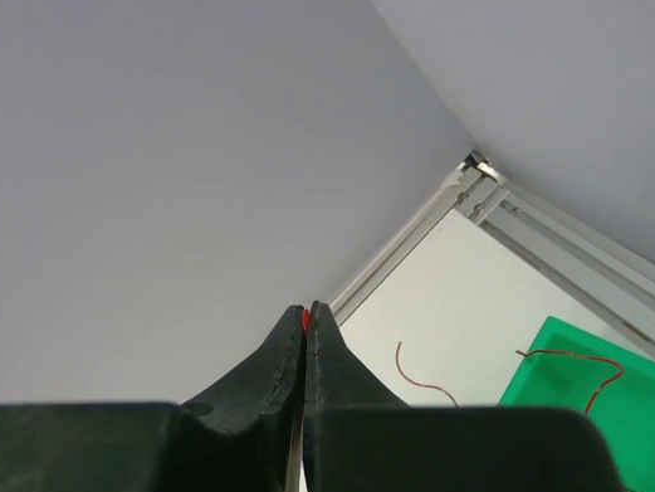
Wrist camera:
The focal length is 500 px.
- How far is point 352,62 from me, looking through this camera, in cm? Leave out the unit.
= 46
